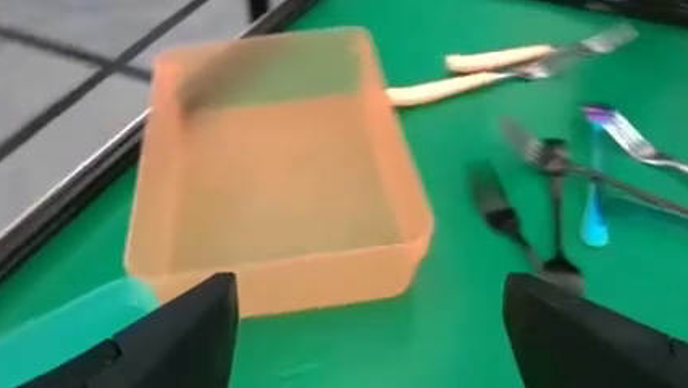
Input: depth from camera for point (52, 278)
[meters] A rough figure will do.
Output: That's 0.38 meters.
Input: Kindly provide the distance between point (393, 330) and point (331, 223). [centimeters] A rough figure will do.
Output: roughly 10 centimeters
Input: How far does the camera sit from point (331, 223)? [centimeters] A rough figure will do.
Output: It's 40 centimeters away.
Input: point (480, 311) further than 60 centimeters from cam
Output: nope
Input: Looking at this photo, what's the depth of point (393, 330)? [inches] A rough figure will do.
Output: It's roughly 13 inches from the lens.
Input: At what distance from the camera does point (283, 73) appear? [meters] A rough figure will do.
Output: Approximately 0.49 meters.
